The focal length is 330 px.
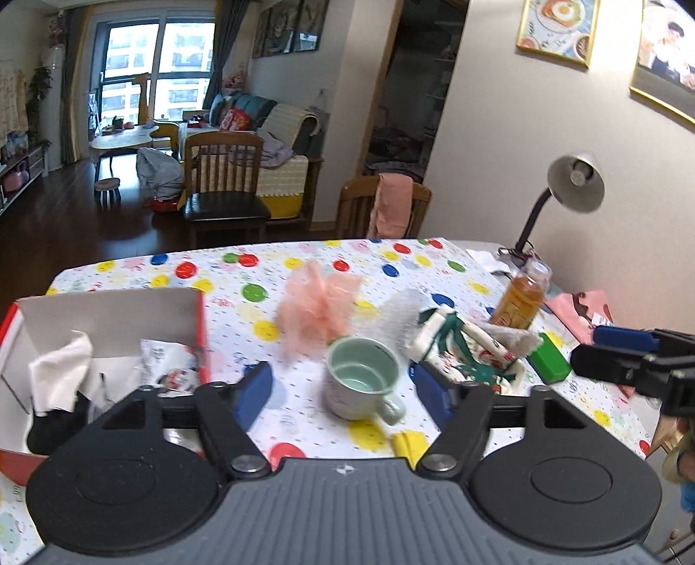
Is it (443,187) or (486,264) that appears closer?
(486,264)

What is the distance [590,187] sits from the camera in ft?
1.78

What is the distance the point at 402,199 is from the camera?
1252 mm

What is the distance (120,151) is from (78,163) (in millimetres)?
1802

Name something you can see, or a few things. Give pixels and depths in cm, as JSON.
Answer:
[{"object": "dotted tablecloth", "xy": [391, 261], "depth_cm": 72.2}, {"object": "pale green mug", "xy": [363, 378], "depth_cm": 41.2}, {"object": "orange drink bottle", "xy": [521, 300], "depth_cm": 44.5}, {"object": "green block", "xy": [550, 363], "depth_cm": 48.8}, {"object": "printed packet", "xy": [174, 365], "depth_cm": 34.4}, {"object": "red-and-white box", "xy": [200, 313], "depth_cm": 32.7}]

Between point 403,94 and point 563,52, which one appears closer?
point 563,52

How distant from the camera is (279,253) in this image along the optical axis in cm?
65.8

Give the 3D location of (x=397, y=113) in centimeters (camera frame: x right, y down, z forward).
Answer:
(75.4, -251.6, 412.6)

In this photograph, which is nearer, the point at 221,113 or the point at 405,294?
the point at 405,294

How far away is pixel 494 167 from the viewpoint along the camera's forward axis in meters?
1.02

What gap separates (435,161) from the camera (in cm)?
125.8

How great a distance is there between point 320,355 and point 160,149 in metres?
4.34

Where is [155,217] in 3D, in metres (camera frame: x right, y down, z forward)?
(-1.507, -0.581, 2.238)

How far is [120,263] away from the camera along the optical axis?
525 millimetres

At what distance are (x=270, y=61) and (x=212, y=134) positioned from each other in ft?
6.72

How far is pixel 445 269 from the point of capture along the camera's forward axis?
29.48 inches

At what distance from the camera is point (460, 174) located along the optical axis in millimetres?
1160

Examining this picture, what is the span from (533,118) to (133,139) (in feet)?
10.67
